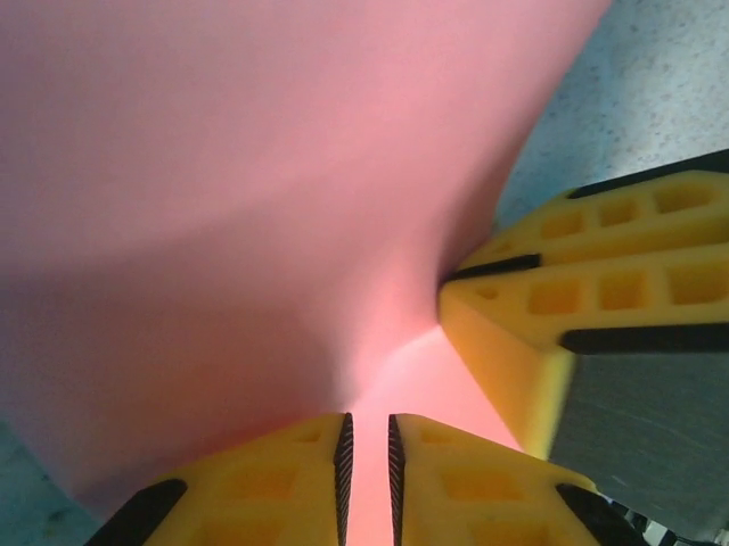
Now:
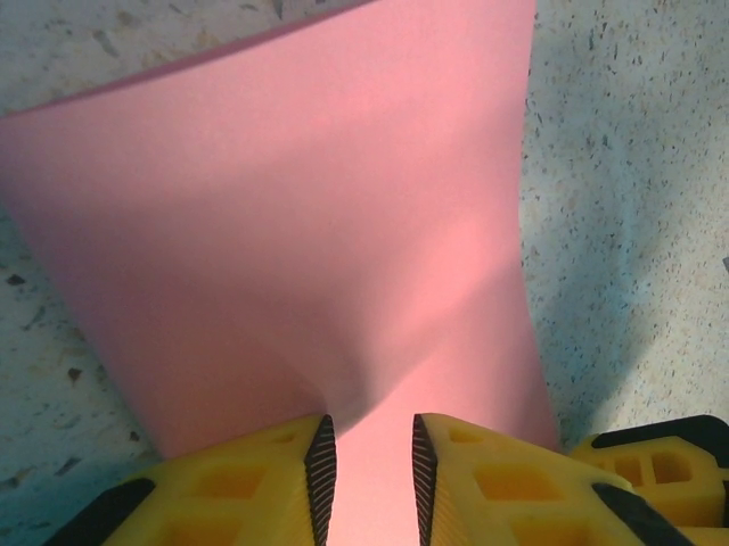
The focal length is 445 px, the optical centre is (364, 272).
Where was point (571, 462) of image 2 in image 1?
on the gripper
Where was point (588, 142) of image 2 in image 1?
out of view
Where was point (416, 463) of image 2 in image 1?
on the gripper
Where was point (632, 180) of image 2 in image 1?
[634, 52]
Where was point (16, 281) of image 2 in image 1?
moved
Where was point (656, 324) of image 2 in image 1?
hidden
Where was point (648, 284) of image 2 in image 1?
hidden
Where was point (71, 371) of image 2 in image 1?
moved
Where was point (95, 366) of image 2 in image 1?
moved
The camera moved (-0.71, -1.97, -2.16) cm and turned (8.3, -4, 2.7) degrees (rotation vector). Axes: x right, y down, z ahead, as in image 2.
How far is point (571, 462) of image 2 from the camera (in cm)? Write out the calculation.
Same point in image 1: it moves with the camera, so can't triangulate
Depth ~ 6.8 cm
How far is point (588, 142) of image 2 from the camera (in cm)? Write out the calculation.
Same point in image 1: out of view, so can't triangulate
Depth ~ 14.1 cm
